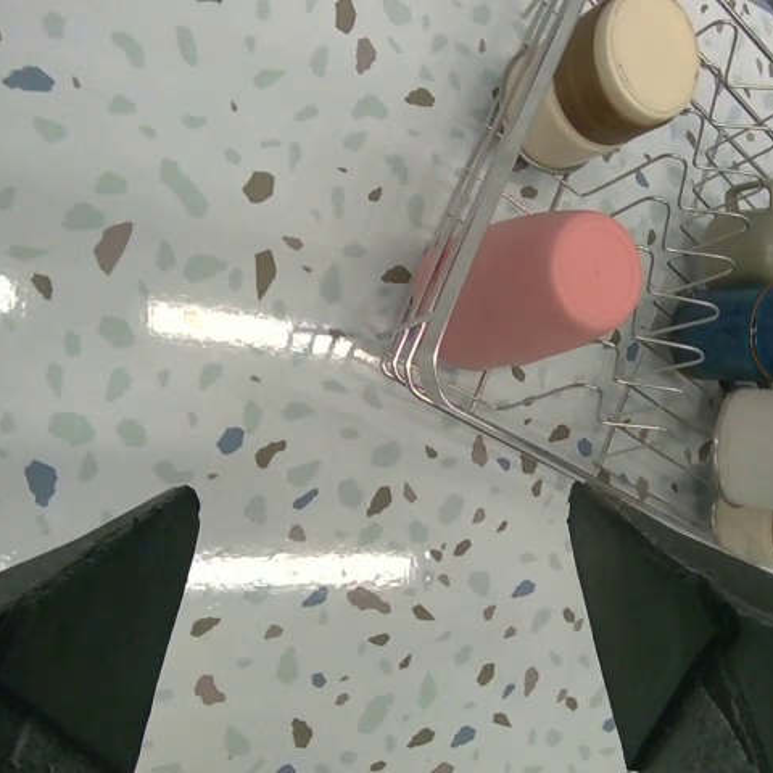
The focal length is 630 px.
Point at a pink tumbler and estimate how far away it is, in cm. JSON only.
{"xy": [554, 282], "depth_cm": 25.9}
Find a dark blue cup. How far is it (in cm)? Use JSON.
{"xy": [768, 334], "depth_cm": 38.1}
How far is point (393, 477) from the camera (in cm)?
37.7
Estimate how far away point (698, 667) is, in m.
0.08
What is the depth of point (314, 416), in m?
0.35
